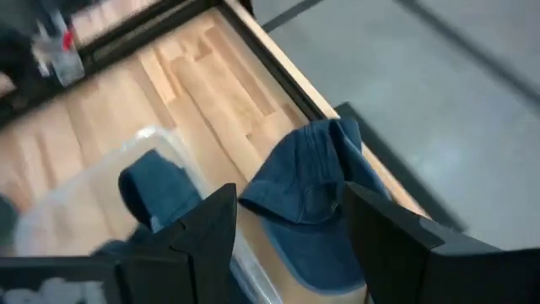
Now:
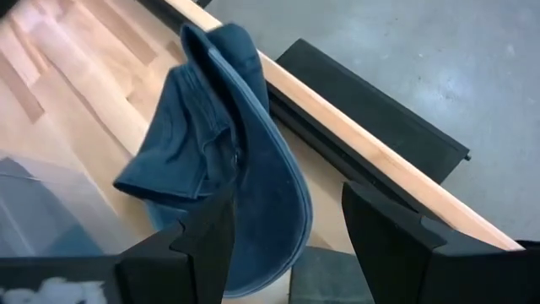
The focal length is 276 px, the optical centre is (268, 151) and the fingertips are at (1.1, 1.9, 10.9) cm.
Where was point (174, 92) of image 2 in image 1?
[292, 145]
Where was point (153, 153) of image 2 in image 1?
[268, 183]
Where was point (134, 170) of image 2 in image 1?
[259, 193]
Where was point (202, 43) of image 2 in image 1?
[340, 131]
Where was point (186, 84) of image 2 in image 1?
[306, 144]
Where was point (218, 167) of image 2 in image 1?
[315, 205]
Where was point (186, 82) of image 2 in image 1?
[307, 142]
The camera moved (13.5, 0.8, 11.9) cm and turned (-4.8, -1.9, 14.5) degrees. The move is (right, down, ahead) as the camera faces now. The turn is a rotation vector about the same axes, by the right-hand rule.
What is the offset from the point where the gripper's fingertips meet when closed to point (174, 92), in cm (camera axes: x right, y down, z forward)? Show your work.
Same point in image 1: (292, 145)
Lens distortion: small
With the camera's turn undone = (292, 145) rotated by (4.8, 1.9, -14.5) degrees = (296, 115)
Disparity in x = 296 - 174 = 122 px
Pixels from centre = 296 - 268 = 28 px
Depth = (focal length · move right - pixels from centre · move ahead) / disparity = (276 · 13.5 - 28 · 11.9) / 122 = (3726 - 333.2) / 122 = 3392.8 / 122 = 27.8 cm
Right of the camera = (x - centre x) · depth / focal length = (174 - 268) · 27.8 / 276 = -9.5 cm
Down from the camera = (y - centre y) · depth / focal length = (92 - 151) · 27.8 / 276 = -5.9 cm
From the fingertips = (right, down, depth) - fingertips = (-9.5, -5.9, 27.8) - (1.1, 1.9, 10.9) = (-10.6, -7.8, 16.9) cm
Between the fingers? no
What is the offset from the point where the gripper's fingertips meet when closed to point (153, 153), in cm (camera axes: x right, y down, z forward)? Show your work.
Same point in image 1: (268, 183)
Lens distortion: small
With the camera's turn undone = (268, 183) rotated by (4.8, 1.9, -14.5) degrees = (282, 158)
Disparity in x = 282 - 153 = 129 px
Pixels from centre = 282 - 268 = 14 px
Depth = (focal length · move right - pixels from centre · move ahead) / disparity = (276 · 13.5 - 14 · 11.9) / 129 = (3726 - 166.6) / 129 = 3559.4 / 129 = 27.6 cm
Right of the camera = (x - centre x) · depth / focal length = (153 - 268) · 27.6 / 276 = -11.5 cm
Down from the camera = (y - centre y) · depth / focal length = (153 - 151) · 27.6 / 276 = 0.2 cm
From the fingertips = (right, down, depth) - fingertips = (-11.5, 0.2, 27.6) - (1.1, 1.9, 10.9) = (-12.6, -1.7, 16.7) cm
Between the fingers? no
